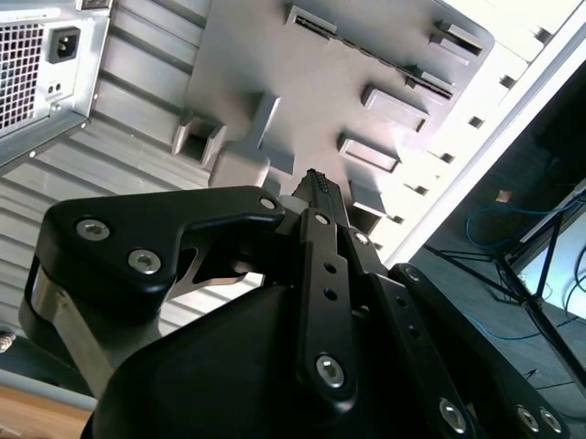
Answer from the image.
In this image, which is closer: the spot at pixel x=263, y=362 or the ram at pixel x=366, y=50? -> the spot at pixel x=263, y=362
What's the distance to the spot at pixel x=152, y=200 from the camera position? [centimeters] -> 9.3 cm
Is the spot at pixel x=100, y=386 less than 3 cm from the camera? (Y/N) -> N
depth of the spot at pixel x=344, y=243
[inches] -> 4.9 in
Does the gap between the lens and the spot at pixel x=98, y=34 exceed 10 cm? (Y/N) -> Y
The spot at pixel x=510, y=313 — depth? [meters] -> 1.580 m
